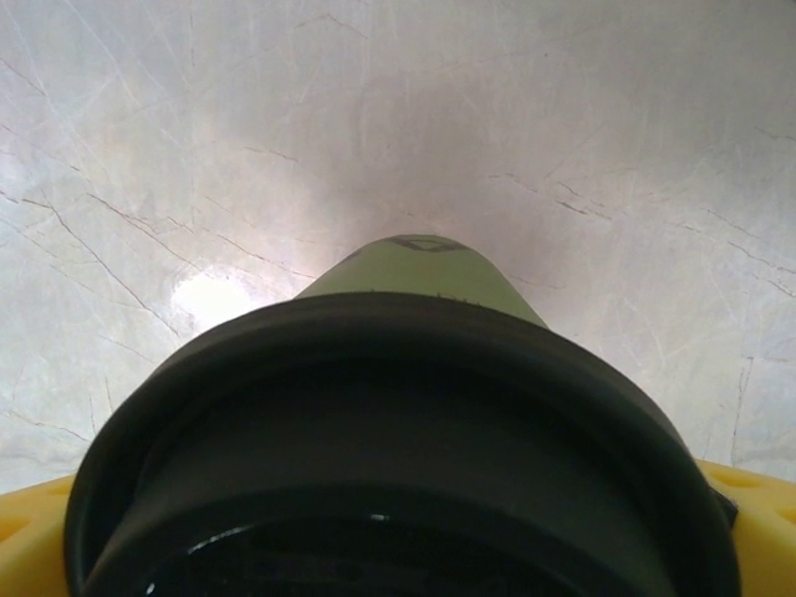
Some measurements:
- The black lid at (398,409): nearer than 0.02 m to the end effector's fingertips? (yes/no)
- No.
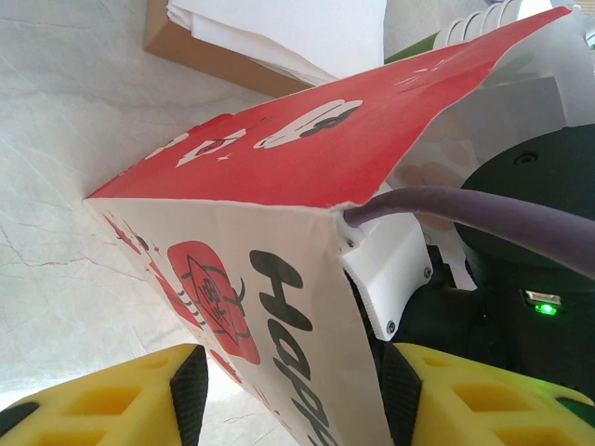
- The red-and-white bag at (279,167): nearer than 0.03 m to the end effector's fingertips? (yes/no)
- No.
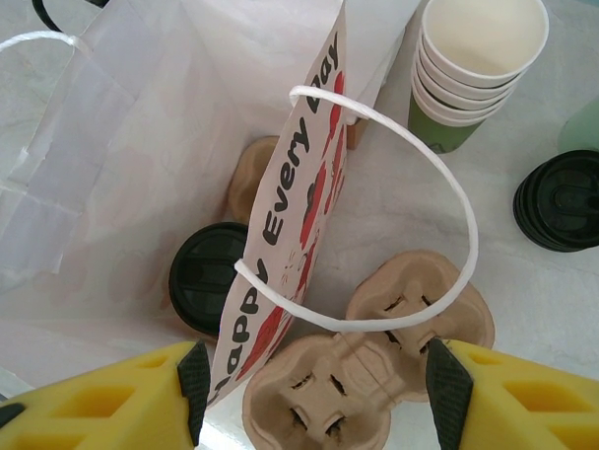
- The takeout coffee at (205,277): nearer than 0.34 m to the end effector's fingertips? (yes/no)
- Yes.
